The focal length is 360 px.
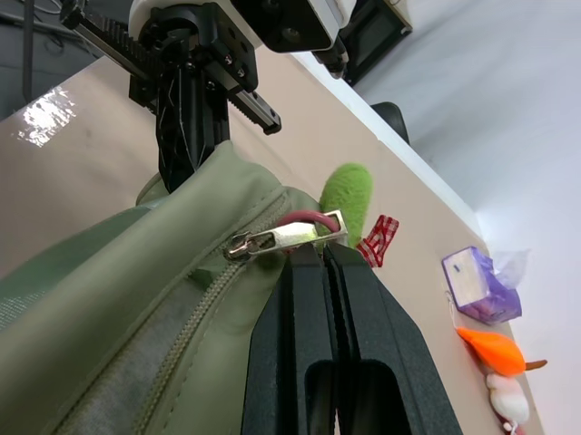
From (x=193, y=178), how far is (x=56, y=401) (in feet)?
0.196

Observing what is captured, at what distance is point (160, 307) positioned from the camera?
0.088 meters

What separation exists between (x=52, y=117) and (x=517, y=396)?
642 millimetres

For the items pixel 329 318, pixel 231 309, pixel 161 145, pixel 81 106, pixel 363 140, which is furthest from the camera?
pixel 363 140

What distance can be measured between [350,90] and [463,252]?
414 mm

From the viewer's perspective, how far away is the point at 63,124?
27.1cm

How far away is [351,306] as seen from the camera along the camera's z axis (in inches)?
2.71

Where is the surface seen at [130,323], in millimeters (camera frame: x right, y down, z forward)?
(-36, 24, 82)

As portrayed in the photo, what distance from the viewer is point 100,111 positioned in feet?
0.990

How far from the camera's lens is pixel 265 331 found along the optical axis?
67 millimetres

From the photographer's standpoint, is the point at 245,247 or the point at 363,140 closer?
the point at 245,247

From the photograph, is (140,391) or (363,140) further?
(363,140)

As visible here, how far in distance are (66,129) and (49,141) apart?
0.063ft

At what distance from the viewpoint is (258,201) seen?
0.115 m

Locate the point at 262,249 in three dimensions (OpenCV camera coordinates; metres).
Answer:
(-0.007, 0.009, 0.104)

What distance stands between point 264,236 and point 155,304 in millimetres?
35

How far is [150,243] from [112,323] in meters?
0.019

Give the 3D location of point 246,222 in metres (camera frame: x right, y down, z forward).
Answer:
(-0.012, 0.001, 0.109)

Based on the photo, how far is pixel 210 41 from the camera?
0.153 m

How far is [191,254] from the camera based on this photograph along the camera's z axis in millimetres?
95

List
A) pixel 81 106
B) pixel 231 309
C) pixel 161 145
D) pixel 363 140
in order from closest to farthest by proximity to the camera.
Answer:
pixel 231 309 → pixel 161 145 → pixel 81 106 → pixel 363 140

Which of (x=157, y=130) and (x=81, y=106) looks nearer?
(x=157, y=130)

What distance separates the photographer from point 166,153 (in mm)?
152
